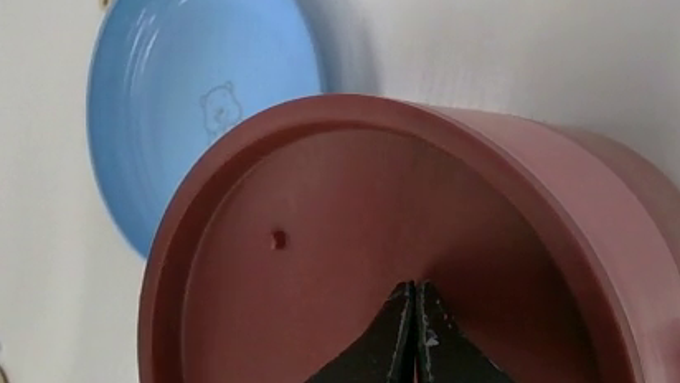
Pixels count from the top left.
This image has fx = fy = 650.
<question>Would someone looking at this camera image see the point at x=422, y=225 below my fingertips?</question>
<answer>no</answer>
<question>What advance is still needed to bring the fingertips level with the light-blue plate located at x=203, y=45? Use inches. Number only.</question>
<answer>9.7</answer>
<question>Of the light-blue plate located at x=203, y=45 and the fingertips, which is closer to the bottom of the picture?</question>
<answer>the fingertips</answer>
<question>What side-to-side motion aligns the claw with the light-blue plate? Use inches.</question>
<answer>5.2 left</answer>
